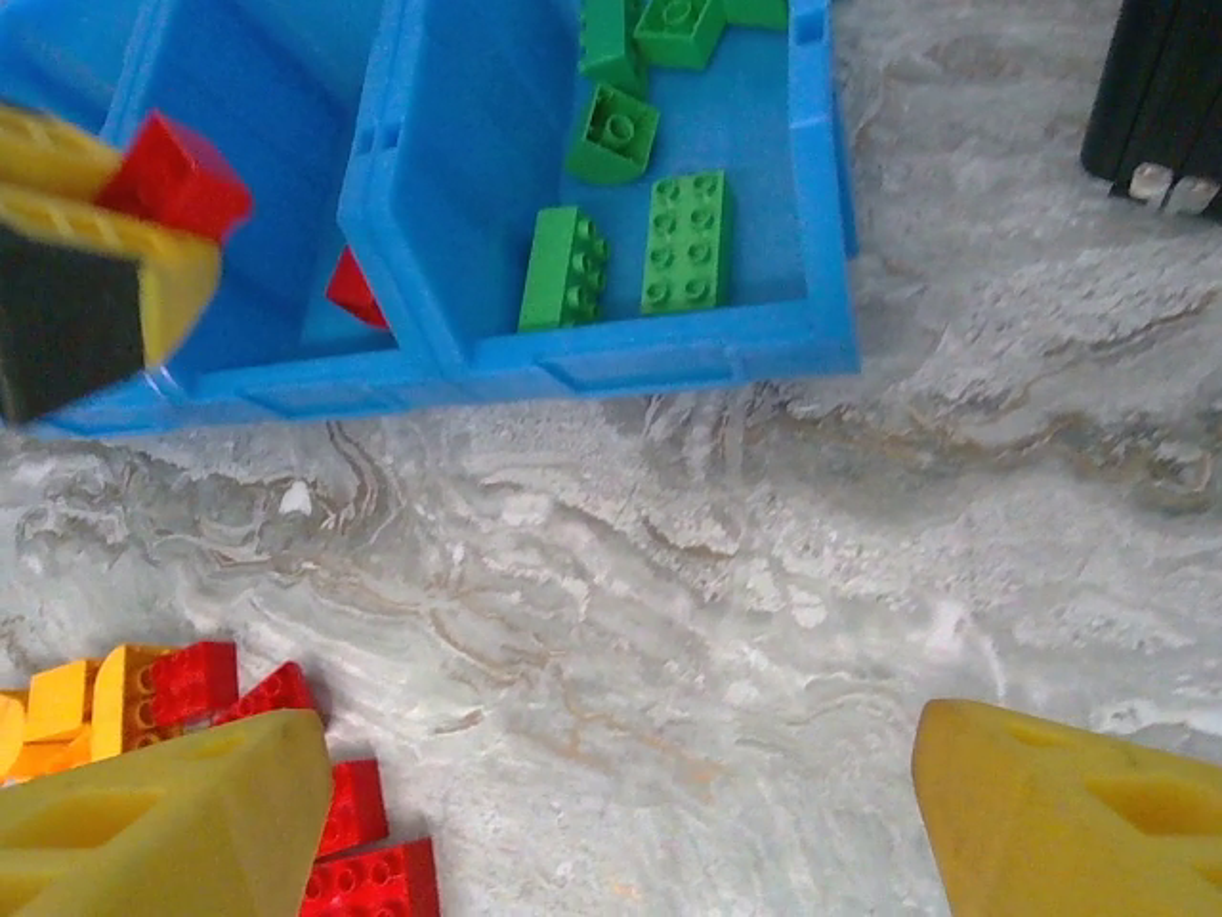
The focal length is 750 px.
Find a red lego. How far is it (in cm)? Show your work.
Pixel: (176, 182)
Endpoints: (124, 157), (244, 217)
Size in the image = sqrt((244 - 124)^2 + (217 - 157)^2) = 134 px
True size ≈ 3.7 cm
Distance from the camera = focal length * true size / size in the image = 750 * 3.7 / 134 = 20.7 cm
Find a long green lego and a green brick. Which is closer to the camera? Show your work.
Long green lego: at (613, 62), depth ≈ 33.6 cm
Green brick: at (690, 253), depth ≈ 30.0 cm
Comparison: 30.0 < 33.6
Answer: green brick
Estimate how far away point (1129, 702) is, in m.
0.223
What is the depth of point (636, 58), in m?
0.346
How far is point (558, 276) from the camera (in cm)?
30.8
